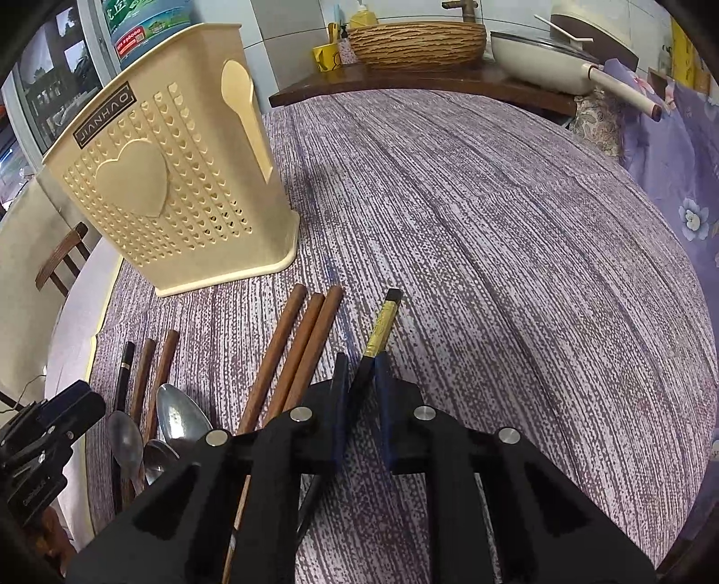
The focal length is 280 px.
what is distance of the surface at <289, 448> to the camera
[inches]
Its depth is about 2.4 inches.
At what distance from the camera does the surface at <557, 324> appear? [inches]
Maybe 4.8 inches.
I need to know which is nearer the camera, the surface at <220, 278> or the surface at <222, 431>.
the surface at <222, 431>
the surface at <331, 281> or the surface at <361, 329> nearer to camera
The surface at <361, 329> is nearer the lens.
Compute the depth of the surface at <176, 86> in camera coordinates. [inches]
Somewhere near 2.8 inches.
How far would I have to move to get from the surface at <361, 329> to the surface at <557, 324> in a straight line? [inches]
That's roughly 4.2 inches.
